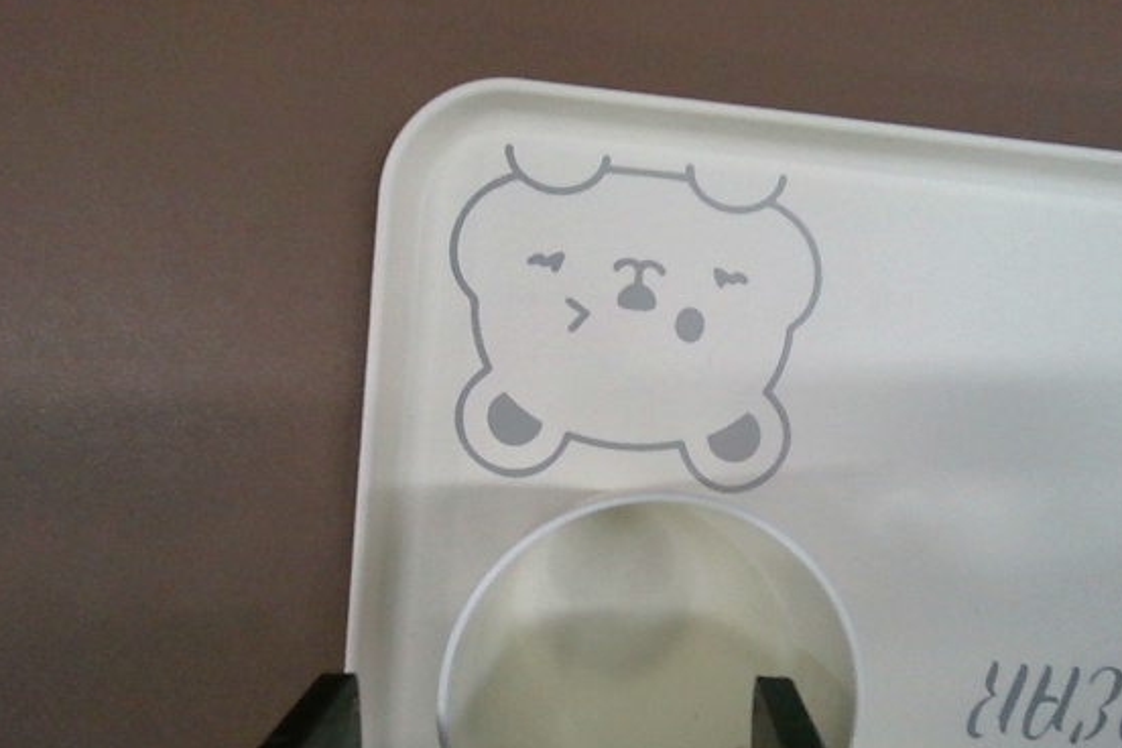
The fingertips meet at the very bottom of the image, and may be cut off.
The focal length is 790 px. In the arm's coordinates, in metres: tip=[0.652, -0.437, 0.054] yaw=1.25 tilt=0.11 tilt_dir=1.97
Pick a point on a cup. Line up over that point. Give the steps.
Cup: at (608, 651)
Where the gripper would land: (550, 653)
Gap right in the picture ≈ 0.016 m
Gap up in the picture ≈ -0.001 m
Picture right, in the arm's axes = (cos(yaw), sin(yaw)) = (cos(1.25), sin(1.25)) = (0.315, 0.949)
Picture up, in the arm's axes = (-sin(yaw), cos(yaw)) = (-0.949, 0.315)
Move = gap right × picture right + gap up × picture up = 0.016 × (0.315, 0.949) + (-0.001) × (-0.949, 0.315) = (0.006, 0.015) m
Goal = tip + move = (0.652, -0.437) + (0.006, 0.015) = (0.658, -0.422) m
Distance to move = √(0.006² + 0.015²) = 0.016 m
Lined up already (within 0.02 m)? 0.016 < 0.02, so yes
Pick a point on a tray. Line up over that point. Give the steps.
Tray: at (956, 366)
Where the gripper would land: (550, 653)
Gap right in the picture ≈ 0.120 m
Gap up in the picture ≈ 0.078 m
Picture right, in the arm's axes = (cos(yaw), sin(yaw)) = (cos(1.25), sin(1.25)) = (0.315, 0.949)
Picture up, in the arm's axes = (-sin(yaw), cos(yaw)) = (-0.949, 0.315)
Move = gap right × picture right + gap up × picture up = 0.120 × (0.315, 0.949) + 0.078 × (-0.949, 0.315) = (-0.036, 0.138) m
Goal = tip + move = (0.652, -0.437) + (-0.036, 0.138) = (0.616, -0.299) m
Distance to move = √((-0.036)² + 0.138²) = 0.143 m
Lined up already (within 0.02 m)? 0.143 ≥ 0.02, so no
